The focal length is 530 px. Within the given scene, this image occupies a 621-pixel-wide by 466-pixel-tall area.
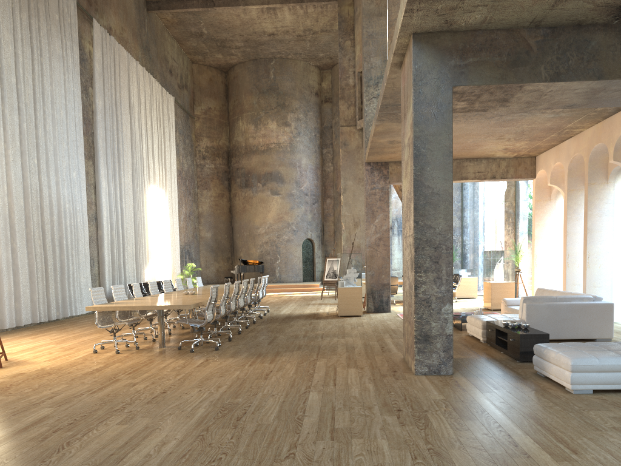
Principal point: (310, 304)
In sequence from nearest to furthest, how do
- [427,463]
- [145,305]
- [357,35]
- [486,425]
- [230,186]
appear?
[427,463] < [486,425] < [145,305] < [357,35] < [230,186]

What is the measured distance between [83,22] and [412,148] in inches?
541

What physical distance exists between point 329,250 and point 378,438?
83.4 feet

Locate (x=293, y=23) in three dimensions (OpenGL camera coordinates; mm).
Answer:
(-739, 12047, -22800)

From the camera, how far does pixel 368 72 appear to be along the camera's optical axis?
13403 mm

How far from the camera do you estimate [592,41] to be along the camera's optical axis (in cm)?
582

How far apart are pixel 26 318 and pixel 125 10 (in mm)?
12339

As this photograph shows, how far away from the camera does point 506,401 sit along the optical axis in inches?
197

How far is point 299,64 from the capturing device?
2696cm

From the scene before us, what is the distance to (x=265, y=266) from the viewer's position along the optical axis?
27456mm

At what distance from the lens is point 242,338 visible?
9.68m

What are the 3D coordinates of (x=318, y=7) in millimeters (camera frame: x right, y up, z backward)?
(329, 11959, -21434)

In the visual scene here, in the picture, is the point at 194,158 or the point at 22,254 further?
the point at 194,158

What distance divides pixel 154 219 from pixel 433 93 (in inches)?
646

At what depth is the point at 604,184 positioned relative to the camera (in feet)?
34.7

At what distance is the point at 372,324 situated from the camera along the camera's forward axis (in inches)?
448

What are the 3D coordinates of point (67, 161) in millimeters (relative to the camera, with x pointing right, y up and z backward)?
(-6393, 3789, -14028)

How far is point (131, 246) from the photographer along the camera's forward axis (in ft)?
60.2

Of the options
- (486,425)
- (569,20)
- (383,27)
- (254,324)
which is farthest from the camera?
(383,27)

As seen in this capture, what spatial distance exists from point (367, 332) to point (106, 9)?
14.3 m

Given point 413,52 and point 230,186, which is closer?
point 413,52

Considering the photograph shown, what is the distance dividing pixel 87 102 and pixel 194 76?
12884 millimetres
